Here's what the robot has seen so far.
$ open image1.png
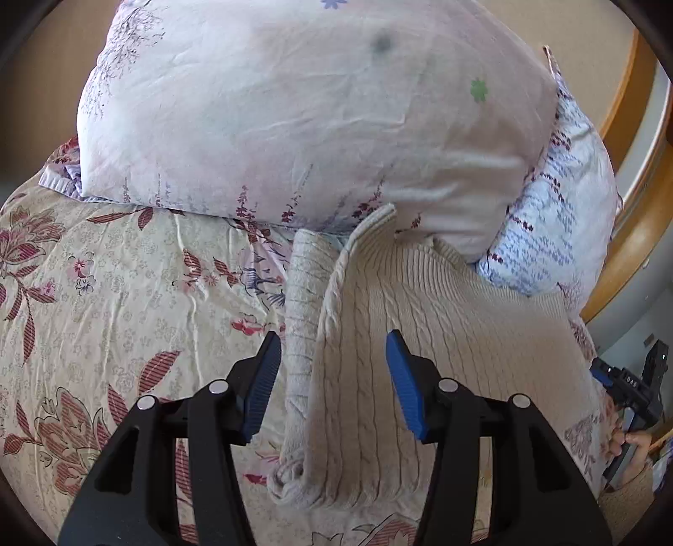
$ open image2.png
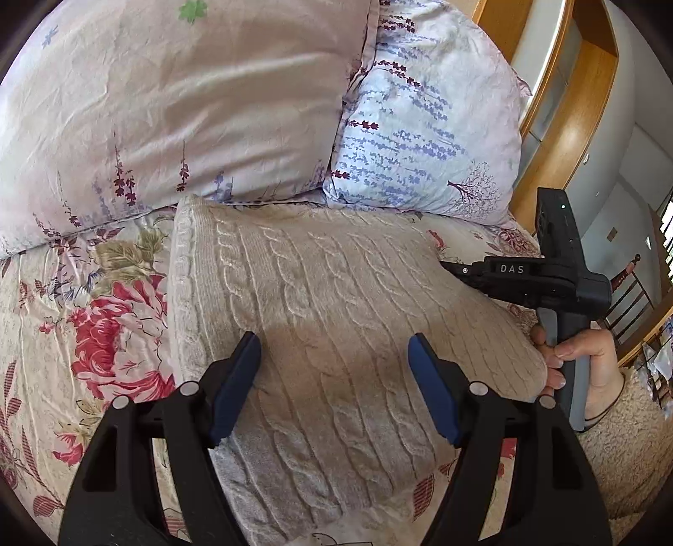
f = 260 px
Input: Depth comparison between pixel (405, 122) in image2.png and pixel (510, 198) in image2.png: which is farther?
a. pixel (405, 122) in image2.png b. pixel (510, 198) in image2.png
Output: b
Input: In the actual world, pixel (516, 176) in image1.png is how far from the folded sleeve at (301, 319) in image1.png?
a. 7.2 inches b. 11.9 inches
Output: b
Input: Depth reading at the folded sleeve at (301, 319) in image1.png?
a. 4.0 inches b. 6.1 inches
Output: b
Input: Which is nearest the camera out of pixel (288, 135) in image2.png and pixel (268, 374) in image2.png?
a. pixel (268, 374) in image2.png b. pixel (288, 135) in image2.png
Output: a
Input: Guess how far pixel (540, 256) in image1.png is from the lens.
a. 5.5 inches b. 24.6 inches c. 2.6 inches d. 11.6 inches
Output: d
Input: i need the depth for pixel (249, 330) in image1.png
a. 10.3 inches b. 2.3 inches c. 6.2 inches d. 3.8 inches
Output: c
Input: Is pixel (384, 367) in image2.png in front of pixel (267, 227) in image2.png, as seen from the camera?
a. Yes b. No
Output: a
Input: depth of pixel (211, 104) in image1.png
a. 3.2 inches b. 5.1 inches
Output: b
